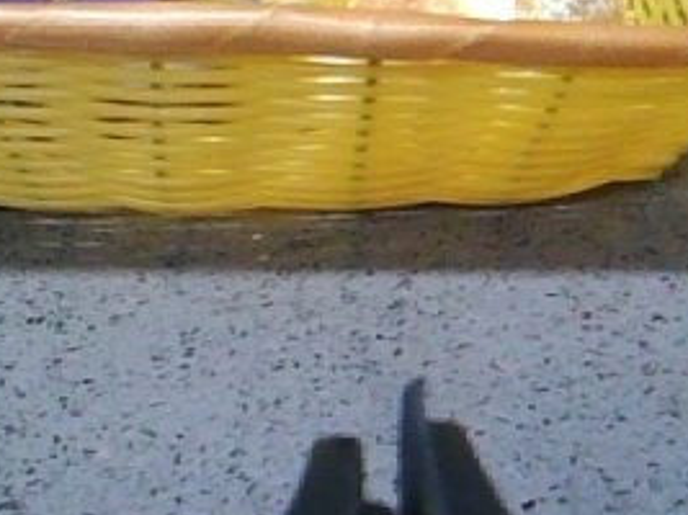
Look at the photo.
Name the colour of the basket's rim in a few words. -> Orange-brown
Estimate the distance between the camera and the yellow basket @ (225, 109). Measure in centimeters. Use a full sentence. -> From the viewpoint of this photo, the yellow basket @ (225, 109) is 27.0 cm away.
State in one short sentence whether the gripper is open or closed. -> The gripper looks slightly open, with a narrow gap between its fingers.
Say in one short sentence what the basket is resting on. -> The basket is on a speckled surface.
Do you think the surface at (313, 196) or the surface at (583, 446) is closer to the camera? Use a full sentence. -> The nearer to the camera, of the surface at (313, 196) and the surface at (583, 446), is the surface at (583, 446).
